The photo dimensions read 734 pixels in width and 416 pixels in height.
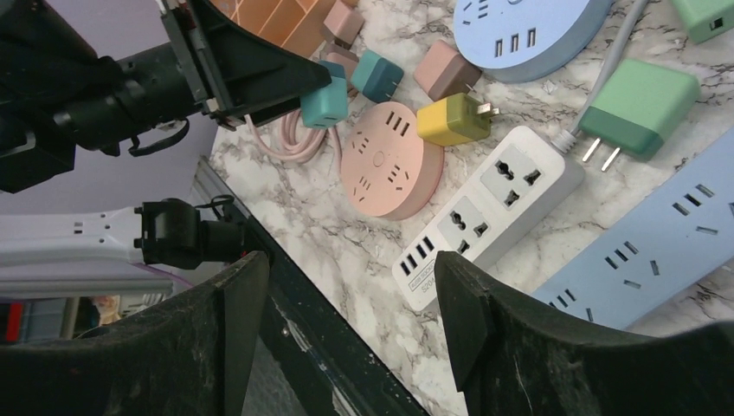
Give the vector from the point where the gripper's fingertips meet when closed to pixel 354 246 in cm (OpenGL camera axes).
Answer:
(-1.0, -2.0, -25.6)

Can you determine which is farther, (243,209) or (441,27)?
(243,209)

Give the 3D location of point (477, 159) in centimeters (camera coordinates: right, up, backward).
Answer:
(8.8, 4.2, -30.6)

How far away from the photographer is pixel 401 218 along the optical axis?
1.165ft

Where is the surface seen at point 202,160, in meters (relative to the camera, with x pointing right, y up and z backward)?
(-0.352, 0.105, -0.785)

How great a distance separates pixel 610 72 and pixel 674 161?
67 millimetres

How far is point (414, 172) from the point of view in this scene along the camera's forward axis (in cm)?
31.6

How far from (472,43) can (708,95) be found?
150 millimetres

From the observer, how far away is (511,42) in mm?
263

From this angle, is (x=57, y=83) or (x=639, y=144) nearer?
(x=639, y=144)

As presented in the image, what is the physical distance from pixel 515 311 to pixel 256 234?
0.523m

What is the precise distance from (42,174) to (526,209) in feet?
1.219

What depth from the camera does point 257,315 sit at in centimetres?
13.2

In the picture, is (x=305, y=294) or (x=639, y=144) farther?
(x=305, y=294)

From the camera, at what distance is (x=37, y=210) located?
2.145ft

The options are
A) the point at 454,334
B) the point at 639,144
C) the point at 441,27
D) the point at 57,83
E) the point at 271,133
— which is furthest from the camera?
the point at 271,133

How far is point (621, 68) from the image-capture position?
0.214 m

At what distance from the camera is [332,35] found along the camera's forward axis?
430mm

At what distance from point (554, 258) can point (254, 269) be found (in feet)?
0.685

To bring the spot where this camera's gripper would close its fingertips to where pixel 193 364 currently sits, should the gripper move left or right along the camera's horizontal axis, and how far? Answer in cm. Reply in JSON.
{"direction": "left", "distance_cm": 3.2}

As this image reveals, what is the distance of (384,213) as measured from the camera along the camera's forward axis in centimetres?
33.5

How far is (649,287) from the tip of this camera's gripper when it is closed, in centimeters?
15.8

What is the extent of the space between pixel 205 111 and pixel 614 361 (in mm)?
289

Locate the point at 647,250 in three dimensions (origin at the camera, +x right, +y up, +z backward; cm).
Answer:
(14.5, -2.1, -19.4)

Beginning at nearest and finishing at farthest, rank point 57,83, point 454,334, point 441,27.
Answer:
point 454,334 → point 57,83 → point 441,27

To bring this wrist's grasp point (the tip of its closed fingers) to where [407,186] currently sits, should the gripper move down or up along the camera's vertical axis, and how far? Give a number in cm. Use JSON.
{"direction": "up", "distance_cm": 3.9}

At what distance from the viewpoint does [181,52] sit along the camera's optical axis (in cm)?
26.7
